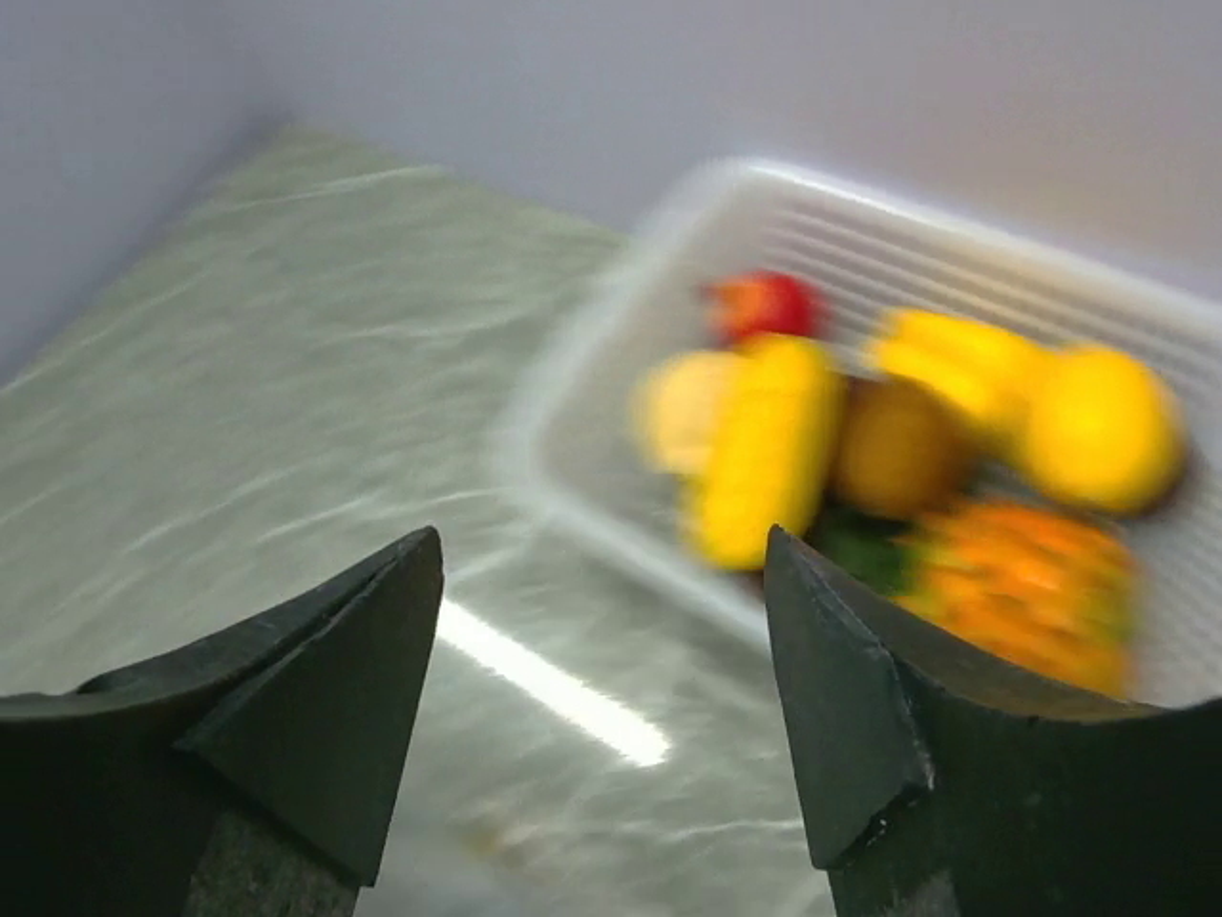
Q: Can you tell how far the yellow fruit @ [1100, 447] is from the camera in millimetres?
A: 332 millimetres
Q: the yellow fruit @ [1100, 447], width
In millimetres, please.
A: 71 millimetres
